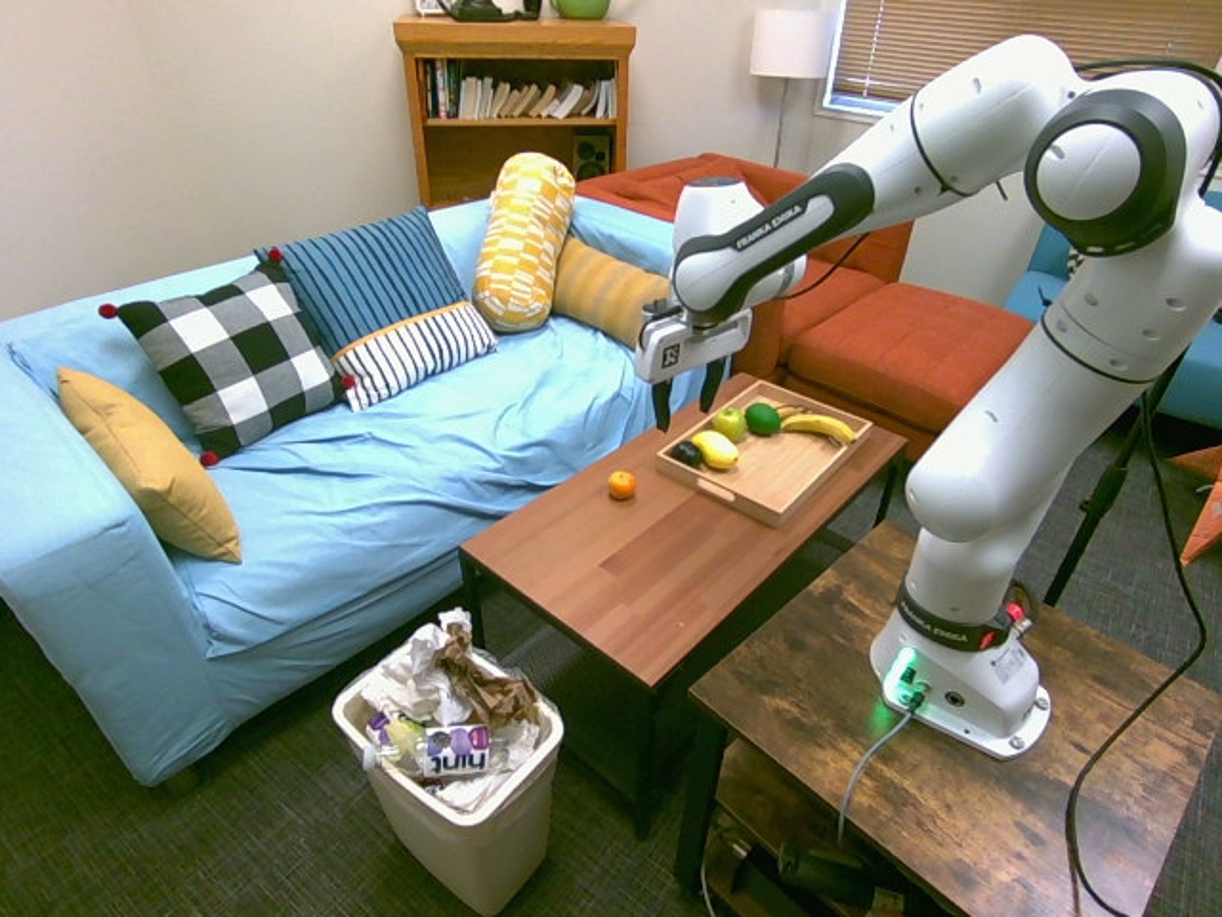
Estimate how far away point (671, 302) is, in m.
1.018
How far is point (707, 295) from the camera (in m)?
0.858
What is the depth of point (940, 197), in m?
0.731
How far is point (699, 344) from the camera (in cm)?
105.6
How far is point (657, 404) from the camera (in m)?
1.095
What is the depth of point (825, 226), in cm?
75.6
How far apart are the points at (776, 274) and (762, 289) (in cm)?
2.6
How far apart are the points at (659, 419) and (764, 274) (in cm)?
33.9
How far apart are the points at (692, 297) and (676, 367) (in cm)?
18.6
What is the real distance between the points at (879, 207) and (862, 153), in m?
0.053
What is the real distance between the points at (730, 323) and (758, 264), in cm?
27.2
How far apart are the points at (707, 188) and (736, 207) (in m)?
0.042
